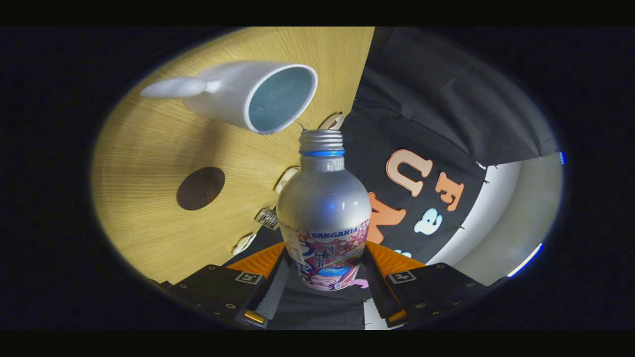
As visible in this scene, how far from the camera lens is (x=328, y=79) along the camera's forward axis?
328 millimetres

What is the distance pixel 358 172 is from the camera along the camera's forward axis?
0.96 m

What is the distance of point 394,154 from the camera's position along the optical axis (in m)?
1.01

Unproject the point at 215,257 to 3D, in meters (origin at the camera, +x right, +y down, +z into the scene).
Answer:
(-0.471, 0.396, 0.531)

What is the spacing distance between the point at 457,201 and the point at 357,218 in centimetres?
132.8

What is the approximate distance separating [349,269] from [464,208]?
1.39 m

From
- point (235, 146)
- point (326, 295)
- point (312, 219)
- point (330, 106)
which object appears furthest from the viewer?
point (326, 295)

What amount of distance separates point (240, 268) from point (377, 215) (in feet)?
2.98

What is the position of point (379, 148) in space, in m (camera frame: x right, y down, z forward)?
(0.303, -0.296, 1.009)

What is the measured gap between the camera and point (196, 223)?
0.29 m

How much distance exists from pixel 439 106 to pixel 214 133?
3.989 feet

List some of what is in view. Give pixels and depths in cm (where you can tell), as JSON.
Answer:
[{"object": "dark round coaster", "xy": [200, 188], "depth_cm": 24.8}, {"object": "silver aluminium bottle", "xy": [323, 208], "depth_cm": 8.6}, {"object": "wooden table", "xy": [149, 148]}, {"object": "white cup", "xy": [258, 96]}, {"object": "black booth wall", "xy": [447, 124], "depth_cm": 89.8}]

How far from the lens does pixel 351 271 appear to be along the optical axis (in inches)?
4.53

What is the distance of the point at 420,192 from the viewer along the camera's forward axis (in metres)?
0.98

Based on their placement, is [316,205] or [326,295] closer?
[316,205]

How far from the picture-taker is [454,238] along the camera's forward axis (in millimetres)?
1116

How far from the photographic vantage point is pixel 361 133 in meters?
1.02

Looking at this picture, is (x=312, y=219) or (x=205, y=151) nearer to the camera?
(x=312, y=219)
